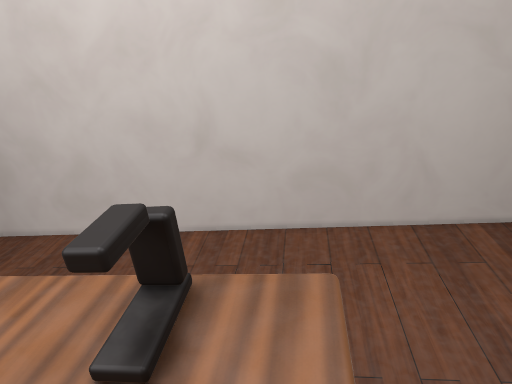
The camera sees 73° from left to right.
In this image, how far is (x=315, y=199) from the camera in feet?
6.556

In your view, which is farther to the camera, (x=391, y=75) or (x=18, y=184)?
(x=18, y=184)

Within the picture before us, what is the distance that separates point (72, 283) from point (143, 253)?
160 mm

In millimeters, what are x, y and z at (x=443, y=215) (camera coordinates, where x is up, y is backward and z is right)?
(-133, -1944, 1060)

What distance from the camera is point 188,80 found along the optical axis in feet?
5.920

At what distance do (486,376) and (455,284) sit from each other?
1.511ft

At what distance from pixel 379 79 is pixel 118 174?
1.560 metres

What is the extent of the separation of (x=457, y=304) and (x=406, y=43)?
3.873 ft

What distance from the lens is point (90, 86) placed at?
1881mm

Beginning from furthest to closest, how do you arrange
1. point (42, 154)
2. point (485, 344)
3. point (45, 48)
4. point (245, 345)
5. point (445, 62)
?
point (42, 154), point (45, 48), point (445, 62), point (485, 344), point (245, 345)

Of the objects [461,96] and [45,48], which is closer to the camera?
[461,96]

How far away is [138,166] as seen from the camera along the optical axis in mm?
2047

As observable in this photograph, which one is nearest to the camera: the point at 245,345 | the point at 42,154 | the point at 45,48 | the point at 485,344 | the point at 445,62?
the point at 245,345

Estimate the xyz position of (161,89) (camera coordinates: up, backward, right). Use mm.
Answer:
(549, -1841, -506)

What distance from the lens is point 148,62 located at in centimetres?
179.1

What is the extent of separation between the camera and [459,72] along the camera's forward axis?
1.637m

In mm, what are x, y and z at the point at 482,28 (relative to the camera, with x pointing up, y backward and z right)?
(738, -1553, 1023)

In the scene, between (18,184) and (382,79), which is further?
(18,184)

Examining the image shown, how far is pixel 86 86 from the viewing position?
1884 mm

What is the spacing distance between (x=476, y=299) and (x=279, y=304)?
1379mm

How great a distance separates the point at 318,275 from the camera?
17.49 inches

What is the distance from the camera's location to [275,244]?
195.1cm

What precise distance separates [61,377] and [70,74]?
1.915m
